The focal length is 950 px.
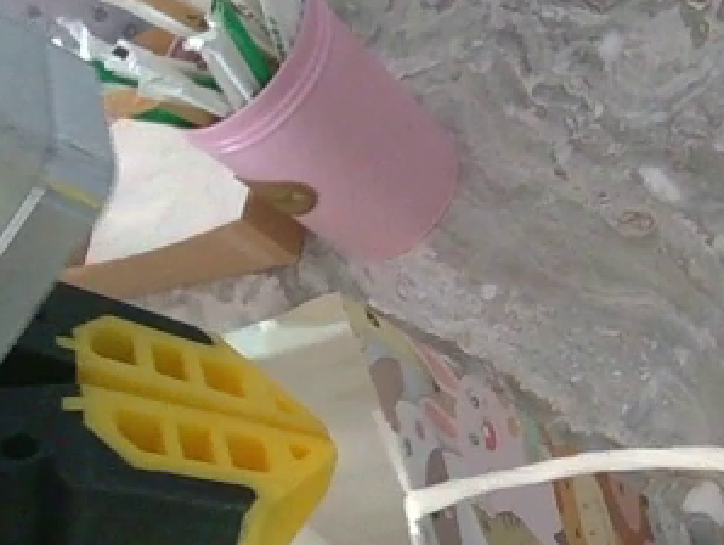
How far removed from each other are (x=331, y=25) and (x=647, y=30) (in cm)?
19.5

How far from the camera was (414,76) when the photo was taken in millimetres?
668

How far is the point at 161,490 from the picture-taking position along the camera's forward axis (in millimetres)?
172

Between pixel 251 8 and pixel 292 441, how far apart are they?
312 mm

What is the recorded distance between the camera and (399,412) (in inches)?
8.49

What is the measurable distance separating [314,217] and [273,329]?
1.083 feet

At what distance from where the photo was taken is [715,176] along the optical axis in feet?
1.612

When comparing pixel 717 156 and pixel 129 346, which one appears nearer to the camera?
pixel 129 346

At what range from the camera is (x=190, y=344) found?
0.699 ft

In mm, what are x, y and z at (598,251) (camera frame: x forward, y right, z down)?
(514, 131, -11)

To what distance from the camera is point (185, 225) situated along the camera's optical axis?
0.706 m

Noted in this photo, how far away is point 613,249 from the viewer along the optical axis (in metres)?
0.510

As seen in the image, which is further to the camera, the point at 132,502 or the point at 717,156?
the point at 717,156

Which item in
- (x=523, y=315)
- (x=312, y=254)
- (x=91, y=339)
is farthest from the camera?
(x=312, y=254)

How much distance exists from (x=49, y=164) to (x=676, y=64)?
1.563 ft

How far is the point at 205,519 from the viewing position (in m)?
0.178

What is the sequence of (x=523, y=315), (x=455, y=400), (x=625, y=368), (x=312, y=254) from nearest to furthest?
(x=455, y=400), (x=625, y=368), (x=523, y=315), (x=312, y=254)

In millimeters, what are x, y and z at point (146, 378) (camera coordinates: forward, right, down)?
(195, -42, 21)

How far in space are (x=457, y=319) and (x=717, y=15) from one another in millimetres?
233

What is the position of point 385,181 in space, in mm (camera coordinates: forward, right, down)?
(555, 14, -53)

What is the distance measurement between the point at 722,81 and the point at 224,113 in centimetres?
27.2

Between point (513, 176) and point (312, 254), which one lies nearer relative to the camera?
point (513, 176)

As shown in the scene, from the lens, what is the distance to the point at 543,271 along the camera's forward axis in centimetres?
53.2
